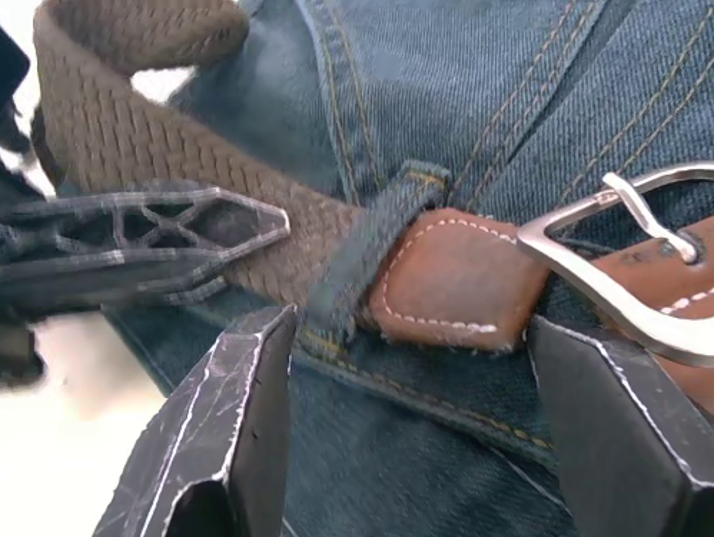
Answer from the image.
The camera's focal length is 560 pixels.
the spot at [7, 524] distance from viewpoint (centimeters): 16
farther one between the braided belt near [135, 148] and the buckle near [691, 262]: braided belt
the spot at [0, 78] distance from viewpoint (centimeters): 16
